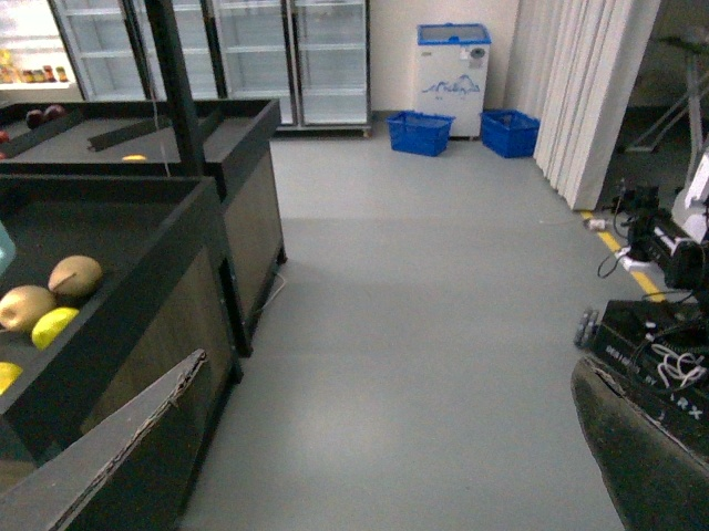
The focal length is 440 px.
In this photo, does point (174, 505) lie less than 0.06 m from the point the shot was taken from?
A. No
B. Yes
A
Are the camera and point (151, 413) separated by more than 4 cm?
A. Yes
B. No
A
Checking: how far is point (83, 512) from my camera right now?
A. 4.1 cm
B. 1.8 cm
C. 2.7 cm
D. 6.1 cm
D
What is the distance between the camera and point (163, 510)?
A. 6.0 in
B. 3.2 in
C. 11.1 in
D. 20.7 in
B
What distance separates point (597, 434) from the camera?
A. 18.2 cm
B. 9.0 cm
B
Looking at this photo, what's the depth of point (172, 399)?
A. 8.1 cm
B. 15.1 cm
A
